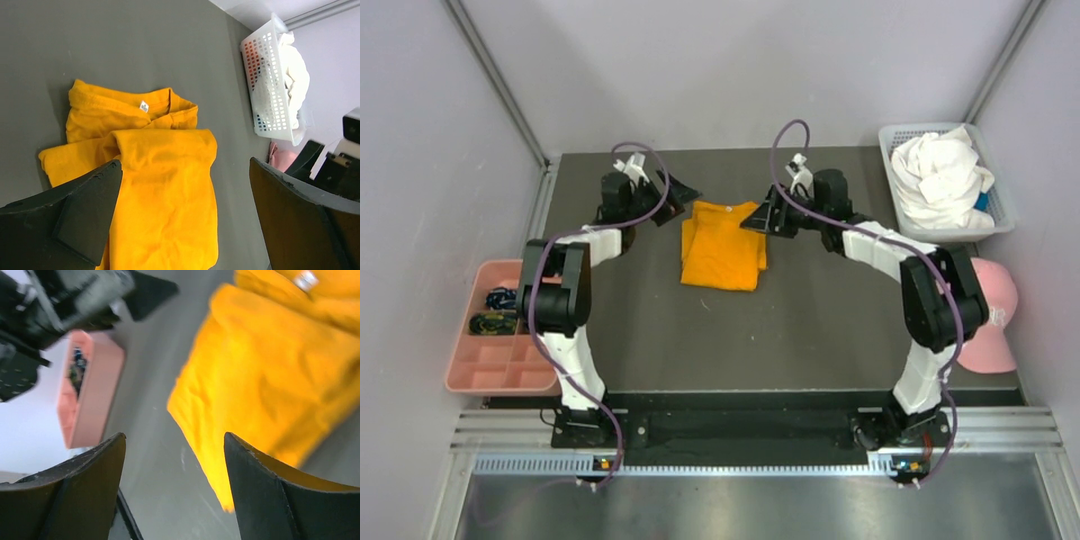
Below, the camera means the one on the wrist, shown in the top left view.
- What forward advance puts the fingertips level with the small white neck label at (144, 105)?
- around 0.122 m
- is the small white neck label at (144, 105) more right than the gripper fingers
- no
